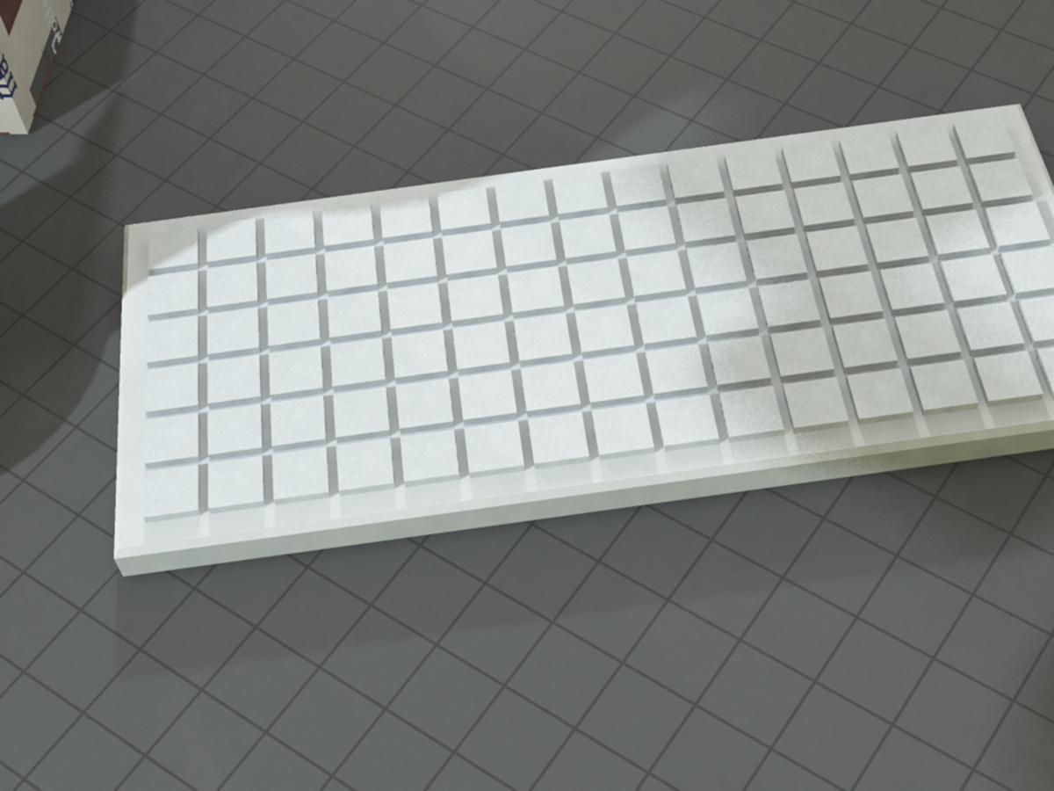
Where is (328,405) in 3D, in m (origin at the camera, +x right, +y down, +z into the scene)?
(-0.060, 0.003, 0.525)

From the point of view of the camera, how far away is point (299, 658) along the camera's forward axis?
49.0 cm

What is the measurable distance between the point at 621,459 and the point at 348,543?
8.3 cm

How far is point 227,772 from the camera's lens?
47.1 centimetres

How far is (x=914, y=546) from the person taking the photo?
1.631ft

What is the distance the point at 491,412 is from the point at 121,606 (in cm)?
12.1

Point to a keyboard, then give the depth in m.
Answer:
(584, 338), 0.529 m

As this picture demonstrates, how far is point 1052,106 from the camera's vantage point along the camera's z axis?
23.42 inches

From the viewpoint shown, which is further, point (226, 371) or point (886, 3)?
point (886, 3)

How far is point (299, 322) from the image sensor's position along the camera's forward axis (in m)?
0.541

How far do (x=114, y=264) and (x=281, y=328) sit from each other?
0.080 metres

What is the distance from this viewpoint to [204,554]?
50.4 centimetres

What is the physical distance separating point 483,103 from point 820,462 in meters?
0.195

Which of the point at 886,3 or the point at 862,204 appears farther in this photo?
the point at 886,3

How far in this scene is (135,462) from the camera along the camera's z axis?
0.517 metres

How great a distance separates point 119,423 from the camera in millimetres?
528

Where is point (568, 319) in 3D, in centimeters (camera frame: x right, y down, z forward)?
(1.3, -2.3, 53.8)
